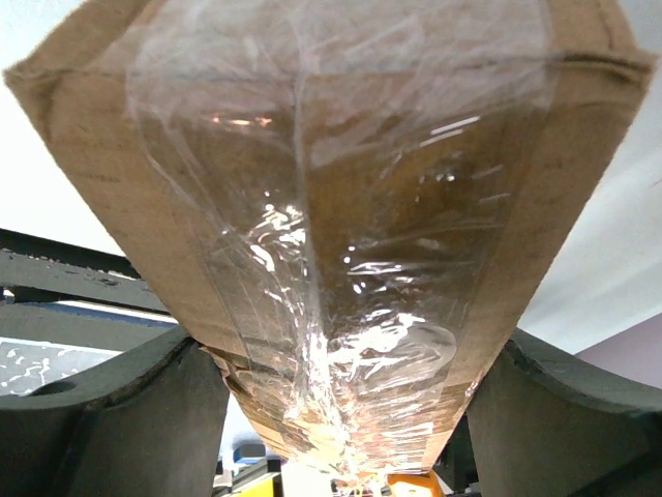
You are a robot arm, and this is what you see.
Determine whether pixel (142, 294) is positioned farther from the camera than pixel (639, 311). nope
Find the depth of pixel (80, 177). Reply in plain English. 2.5 inches from the camera.
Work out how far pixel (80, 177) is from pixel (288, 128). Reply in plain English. They're about 1.3 inches apart.
